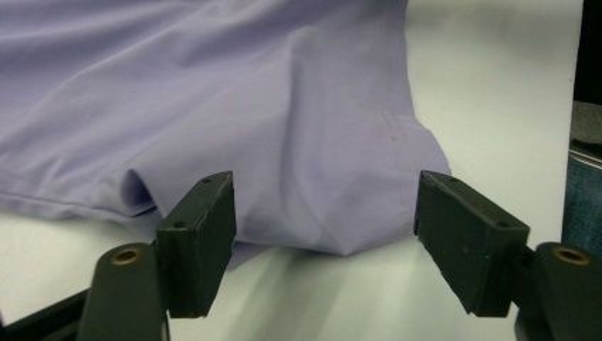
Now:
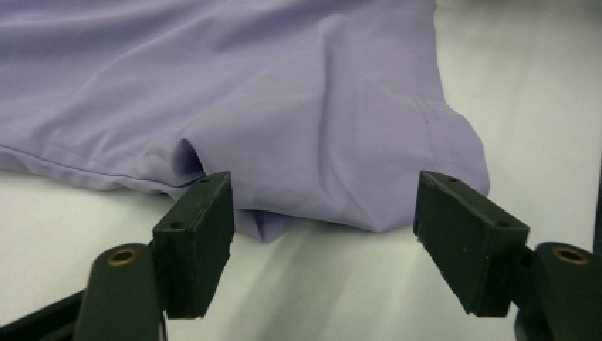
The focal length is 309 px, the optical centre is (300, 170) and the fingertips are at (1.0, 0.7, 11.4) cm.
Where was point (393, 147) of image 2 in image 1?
[360, 166]
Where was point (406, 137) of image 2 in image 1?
[373, 155]
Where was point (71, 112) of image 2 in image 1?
[22, 135]
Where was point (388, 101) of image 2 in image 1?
[356, 117]
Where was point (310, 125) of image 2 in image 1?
[272, 146]
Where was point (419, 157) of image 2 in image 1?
[385, 176]
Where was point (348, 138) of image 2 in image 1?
[315, 157]
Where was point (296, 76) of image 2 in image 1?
[260, 93]
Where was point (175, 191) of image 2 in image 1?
[129, 221]
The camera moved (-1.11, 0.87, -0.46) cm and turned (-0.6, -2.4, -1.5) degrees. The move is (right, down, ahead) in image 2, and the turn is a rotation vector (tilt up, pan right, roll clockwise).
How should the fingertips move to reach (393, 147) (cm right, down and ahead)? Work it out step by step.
Same point in image 1: (360, 166)
Lens distortion: small
With the camera's turn undone = (360, 166) rotated by (0.6, 2.4, 1.5) degrees = (374, 164)
Disparity in x = 374 − 393 = -19 px
Pixels from centre = 374 − 300 = 74 px
Depth = (focal length × move right − pixels from centre × move ahead) / disparity = (309 × (-1.11) − 74 × (-0.46)) / (-19) = (-342.99 − (-34.04)) / (-19) = -308.95 / (-19) = 16.3 cm
Right of the camera = (x − centre x) × depth / focal length = (393 − 300) × 16.3 / 309 = 4.9 cm
Down from the camera = (y − centre y) × depth / focal length = (147 − 170) × 16.3 / 309 = -1.2 cm
From the fingertips = (right, down, depth) − fingertips = (4.9, -1.2, 16.3) − (1.0, 0.7, 11.4) = (3.9, -1.9, 4.9) cm
Between the fingers? no
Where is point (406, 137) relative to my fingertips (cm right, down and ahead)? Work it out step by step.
Same point in image 1: (373, 155)
Lens distortion: small
With the camera's turn undone = (373, 155) rotated by (0.6, 2.4, 1.5) degrees = (387, 154)
Disparity in x = 387 − 406 = -19 px
Pixels from centre = 387 − 300 = 87 px
Depth = (focal length × move right − pixels from centre × move ahead) / disparity = (309 × (-1.11) − 87 × (-0.46)) / (-19) = (-342.99 − (-40.02)) / (-19) = -302.97 / (-19) = 15.9 cm
Right of the camera = (x − centre x) × depth / focal length = (406 − 300) × 15.9 / 309 = 5.5 cm
Down from the camera = (y − centre y) × depth / focal length = (137 − 170) × 15.9 / 309 = -1.7 cm
From the fingertips = (right, down, depth) − fingertips = (5.5, -1.7, 15.9) − (1.0, 0.7, 11.4) = (4.5, -2.4, 4.5) cm
Between the fingers? no
